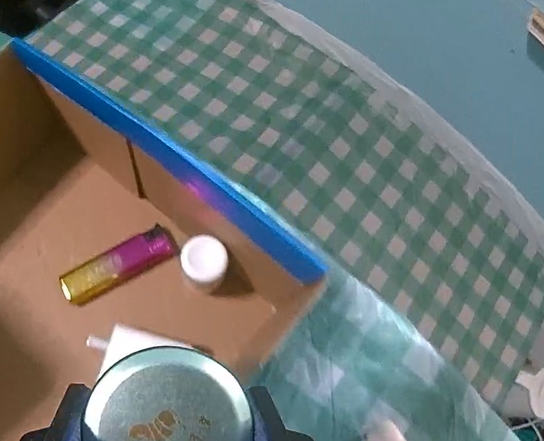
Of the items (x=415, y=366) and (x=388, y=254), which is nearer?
(x=415, y=366)

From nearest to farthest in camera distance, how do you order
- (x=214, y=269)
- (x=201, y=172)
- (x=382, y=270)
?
(x=201, y=172) < (x=214, y=269) < (x=382, y=270)

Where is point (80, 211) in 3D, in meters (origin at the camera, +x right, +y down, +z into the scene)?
(-0.136, -0.009, 0.283)

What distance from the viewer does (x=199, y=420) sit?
0.09 meters

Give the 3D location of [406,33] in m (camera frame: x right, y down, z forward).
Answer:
(0.247, -0.325, 0.659)

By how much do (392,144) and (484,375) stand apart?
439mm

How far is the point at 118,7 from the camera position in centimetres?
78.8

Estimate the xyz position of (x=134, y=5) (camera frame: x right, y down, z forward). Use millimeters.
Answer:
(-263, -479, 797)

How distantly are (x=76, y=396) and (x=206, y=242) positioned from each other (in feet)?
0.50

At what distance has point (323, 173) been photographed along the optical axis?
2.317 ft

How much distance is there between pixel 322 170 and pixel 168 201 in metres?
0.48

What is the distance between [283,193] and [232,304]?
409 millimetres

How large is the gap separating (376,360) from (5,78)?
312 mm

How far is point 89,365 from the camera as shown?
0.25 metres

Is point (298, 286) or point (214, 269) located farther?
point (214, 269)

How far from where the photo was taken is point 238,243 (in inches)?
9.00

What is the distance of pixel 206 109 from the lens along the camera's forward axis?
2.409ft

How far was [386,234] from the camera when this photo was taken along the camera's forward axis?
0.71 metres

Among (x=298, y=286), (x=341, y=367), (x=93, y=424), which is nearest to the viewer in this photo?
(x=93, y=424)

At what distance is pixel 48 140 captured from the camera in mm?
293

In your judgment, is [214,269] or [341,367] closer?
[214,269]

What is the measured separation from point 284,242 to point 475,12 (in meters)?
0.58

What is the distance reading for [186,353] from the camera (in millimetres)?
97
